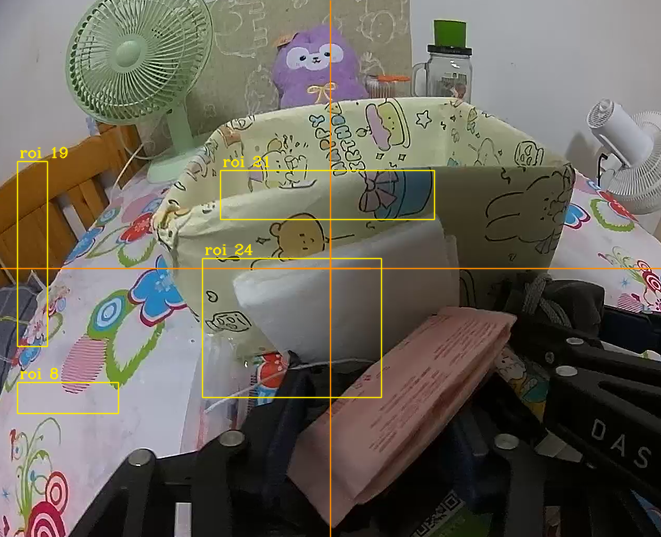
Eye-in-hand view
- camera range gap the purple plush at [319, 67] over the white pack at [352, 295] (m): 0.311
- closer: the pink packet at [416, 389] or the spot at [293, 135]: pink packet at [416, 389]
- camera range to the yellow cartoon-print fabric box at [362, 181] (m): 0.114
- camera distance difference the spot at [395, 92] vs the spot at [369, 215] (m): 0.366
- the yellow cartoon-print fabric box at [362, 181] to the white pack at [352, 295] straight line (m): 0.043
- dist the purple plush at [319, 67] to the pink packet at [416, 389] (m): 0.495
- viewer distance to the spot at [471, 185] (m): 0.117
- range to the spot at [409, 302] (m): 0.127
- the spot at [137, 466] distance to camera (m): 0.060
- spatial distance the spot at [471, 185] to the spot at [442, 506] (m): 0.123
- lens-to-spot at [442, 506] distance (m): 0.084
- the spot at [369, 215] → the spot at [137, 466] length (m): 0.113
